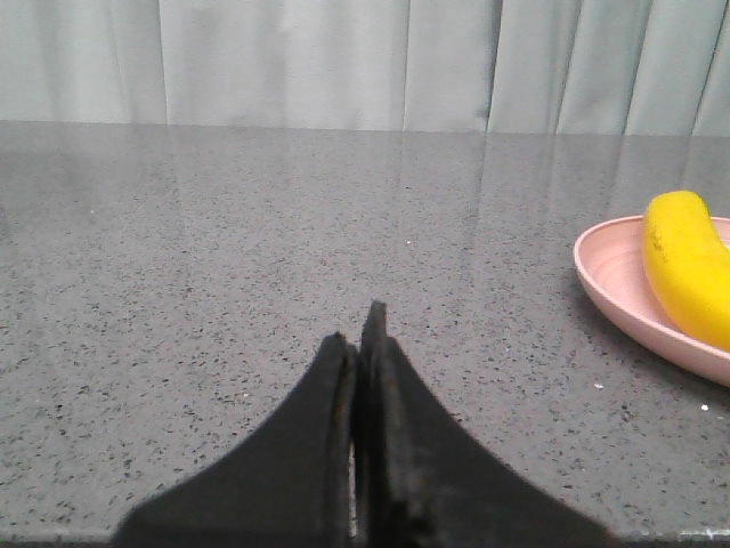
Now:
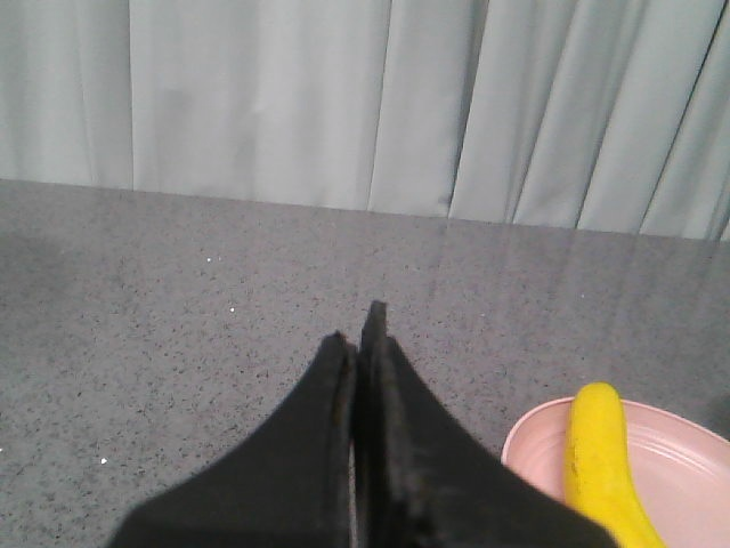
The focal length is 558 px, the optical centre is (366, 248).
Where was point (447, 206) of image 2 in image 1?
[485, 119]
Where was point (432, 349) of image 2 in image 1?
[484, 211]
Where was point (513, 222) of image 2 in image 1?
[557, 131]
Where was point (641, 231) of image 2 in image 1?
[694, 132]
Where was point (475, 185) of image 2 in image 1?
[512, 94]
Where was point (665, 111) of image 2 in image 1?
out of view
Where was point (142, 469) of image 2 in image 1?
[189, 289]
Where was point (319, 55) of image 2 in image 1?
out of view
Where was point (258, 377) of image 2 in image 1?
[303, 231]
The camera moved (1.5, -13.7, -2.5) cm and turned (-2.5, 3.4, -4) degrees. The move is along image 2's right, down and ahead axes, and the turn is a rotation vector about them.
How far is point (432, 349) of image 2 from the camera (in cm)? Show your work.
In image 1: (484, 211)
Lens distortion: small
With the camera's turn undone = (484, 211) rotated by (2.5, -3.4, 4) degrees = (453, 194)
Parallax in y = 194 - 349 = -155 px
Pixels from centre = 194 - 248 = -54 px
Depth = (focal length × move down - pixels from centre × move ahead) / parallax = (558 × (-13.7) - (-54) × (-2.5)) / (-155) = (-7644.6 - 135) / (-155) = -7779.6 / (-155) = 50.2 cm
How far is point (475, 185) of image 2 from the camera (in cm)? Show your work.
In image 1: (512, 94)
Lens distortion: small
With the camera's turn undone = (512, 94) rotated by (2.5, -3.4, 4) degrees = (490, 79)
Parallax in y = 79 - 185 = -106 px
Pixels from centre = 79 - 248 = -169 px
Depth = (focal length × move down - pixels from centre × move ahead) / parallax = (558 × (-13.7) - (-169) × (-2.5)) / (-106) = (-7644.6 - 422.5) / (-106) = -8067.1 / (-106) = 76.1 cm
